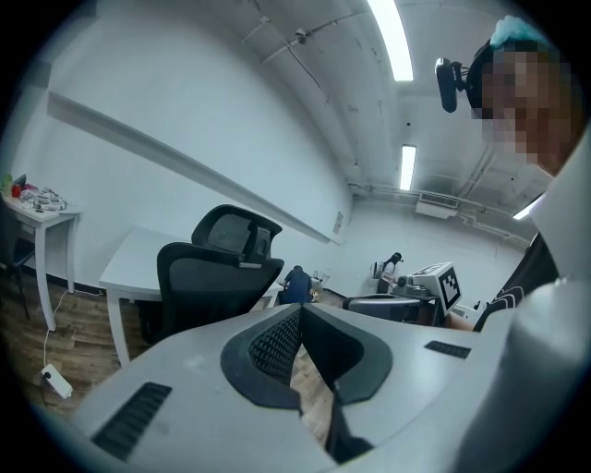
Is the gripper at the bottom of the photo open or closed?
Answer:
It is open.
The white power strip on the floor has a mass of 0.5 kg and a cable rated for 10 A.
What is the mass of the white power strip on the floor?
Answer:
The mass of the white power strip is 0.5 kg.
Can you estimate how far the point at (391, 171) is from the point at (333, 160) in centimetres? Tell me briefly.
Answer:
125 cm
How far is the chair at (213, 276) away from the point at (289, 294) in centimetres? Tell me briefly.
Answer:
About 173 cm.
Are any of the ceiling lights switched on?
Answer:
Yes, they are lit.
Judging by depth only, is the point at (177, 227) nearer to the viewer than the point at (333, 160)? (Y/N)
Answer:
Y
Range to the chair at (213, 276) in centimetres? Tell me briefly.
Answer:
About 41 cm.
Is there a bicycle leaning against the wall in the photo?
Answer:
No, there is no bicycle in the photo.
